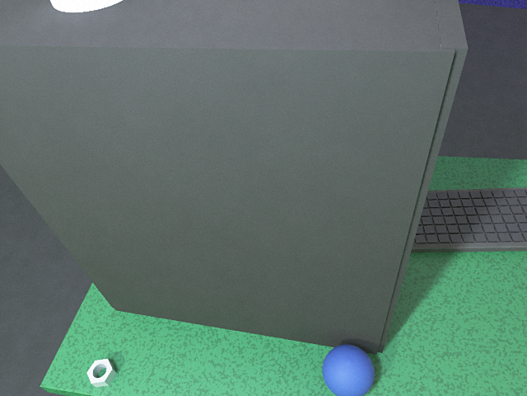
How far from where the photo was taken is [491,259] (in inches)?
26.24

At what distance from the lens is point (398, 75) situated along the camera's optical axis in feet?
0.87

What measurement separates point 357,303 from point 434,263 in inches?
9.77

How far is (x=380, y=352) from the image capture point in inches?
23.01

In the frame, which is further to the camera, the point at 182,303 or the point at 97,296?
the point at 97,296

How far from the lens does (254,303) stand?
54.7 cm

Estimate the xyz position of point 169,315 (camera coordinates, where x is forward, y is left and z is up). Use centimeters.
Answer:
(64.1, 14.6, -18.2)

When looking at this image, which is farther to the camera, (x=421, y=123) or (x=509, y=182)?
(x=509, y=182)

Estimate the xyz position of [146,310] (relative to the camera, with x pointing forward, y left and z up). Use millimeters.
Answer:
(645, 182, -176)

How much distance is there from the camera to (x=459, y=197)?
740mm

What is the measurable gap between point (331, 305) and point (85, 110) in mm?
349

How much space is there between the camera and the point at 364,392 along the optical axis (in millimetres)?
515

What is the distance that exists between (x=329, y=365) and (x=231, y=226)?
9.39 inches

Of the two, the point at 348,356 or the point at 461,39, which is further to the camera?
the point at 348,356

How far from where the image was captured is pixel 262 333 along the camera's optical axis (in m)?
0.62

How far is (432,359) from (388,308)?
0.16 metres

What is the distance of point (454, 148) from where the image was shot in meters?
1.84
